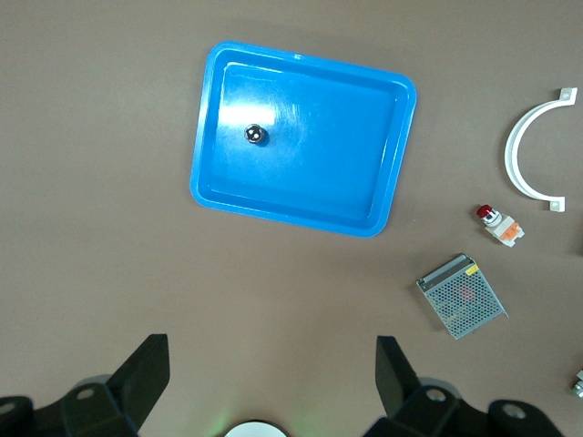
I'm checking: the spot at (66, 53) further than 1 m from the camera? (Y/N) N
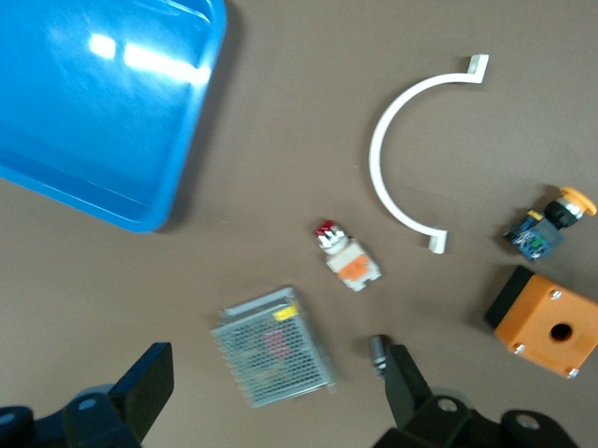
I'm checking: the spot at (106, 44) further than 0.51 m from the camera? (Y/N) N
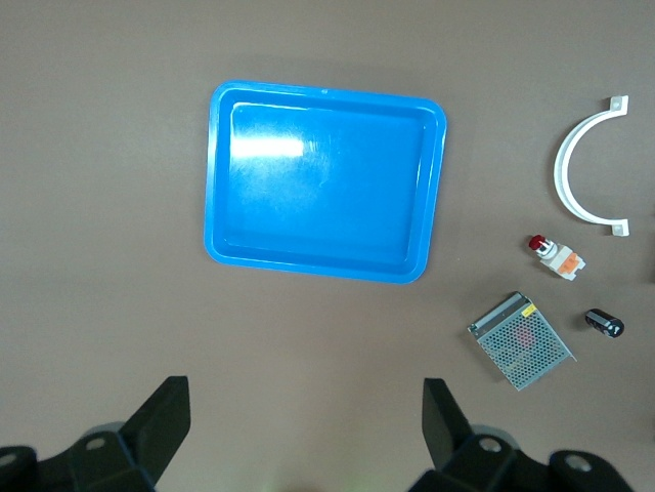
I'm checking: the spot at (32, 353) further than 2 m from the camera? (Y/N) N
